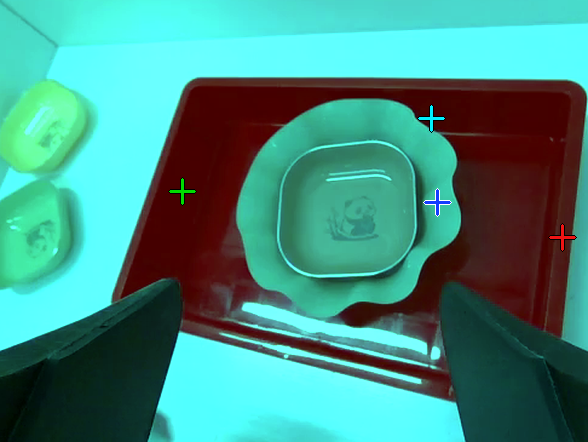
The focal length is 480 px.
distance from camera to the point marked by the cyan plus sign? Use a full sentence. In this image, the depth of the point marked by the cyan plus sign is roughly 492 mm.
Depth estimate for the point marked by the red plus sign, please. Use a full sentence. Looking through the camera, the point marked by the red plus sign is about 365 mm away.
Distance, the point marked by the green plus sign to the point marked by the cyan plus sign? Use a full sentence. The vector from the point marked by the green plus sign to the point marked by the cyan plus sign has a length of 298 mm.
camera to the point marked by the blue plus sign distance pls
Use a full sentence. The range from the camera to the point marked by the blue plus sign is 438 mm.
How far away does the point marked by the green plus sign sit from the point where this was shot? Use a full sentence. The camera is separated from the point marked by the green plus sign by 579 mm.
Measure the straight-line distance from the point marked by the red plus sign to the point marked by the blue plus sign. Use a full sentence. Going straight from the point marked by the red plus sign to the point marked by the blue plus sign covers 113 mm.
